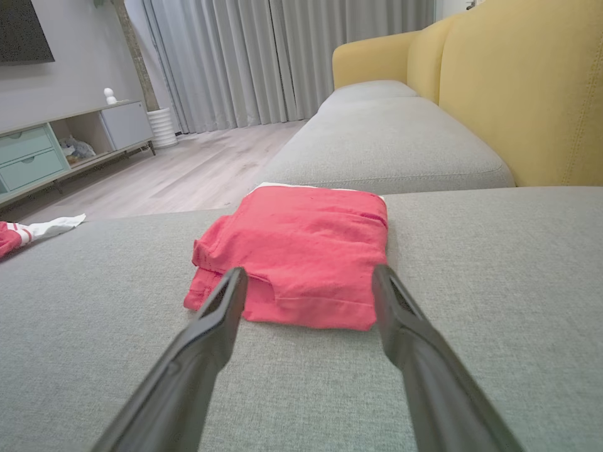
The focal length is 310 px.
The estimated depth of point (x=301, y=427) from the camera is 161 mm.
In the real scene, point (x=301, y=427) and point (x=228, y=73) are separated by 4007 mm, point to point.
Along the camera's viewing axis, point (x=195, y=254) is 256 mm out.
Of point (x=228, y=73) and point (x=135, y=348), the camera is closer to point (x=135, y=348).
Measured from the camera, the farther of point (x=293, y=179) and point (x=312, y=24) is point (x=312, y=24).
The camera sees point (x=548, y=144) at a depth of 539 mm.
